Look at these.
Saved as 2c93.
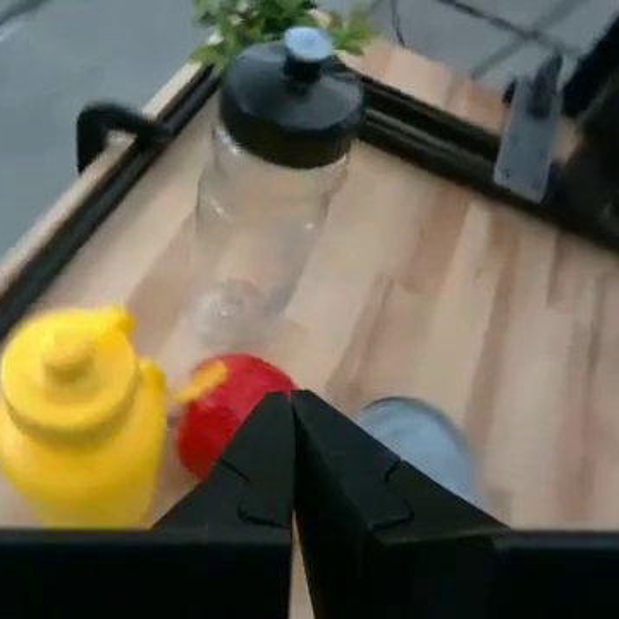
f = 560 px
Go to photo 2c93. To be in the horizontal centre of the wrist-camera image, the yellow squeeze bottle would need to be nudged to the right.
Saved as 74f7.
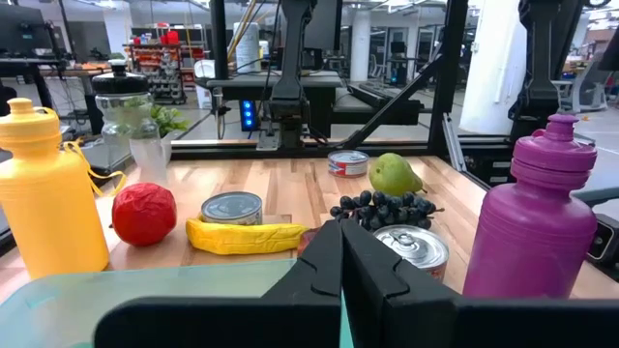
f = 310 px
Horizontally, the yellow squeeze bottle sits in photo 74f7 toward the left.
